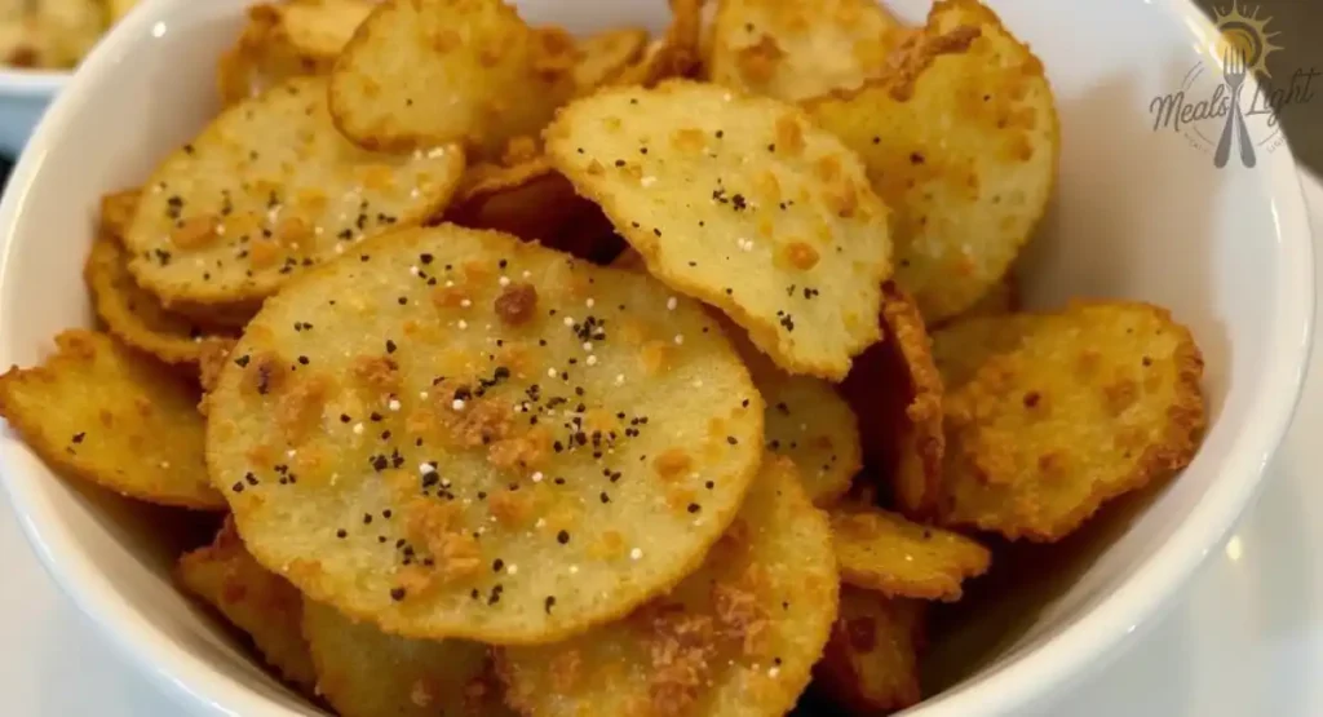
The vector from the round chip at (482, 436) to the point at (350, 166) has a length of 4.8 centimetres.
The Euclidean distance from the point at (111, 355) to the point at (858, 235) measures 8.6 centimetres.
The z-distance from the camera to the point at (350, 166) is 22.6 centimetres.
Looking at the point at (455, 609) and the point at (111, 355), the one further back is the point at (111, 355).
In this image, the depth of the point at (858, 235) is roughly 20.9 centimetres.
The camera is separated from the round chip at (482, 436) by 19.4 centimetres.
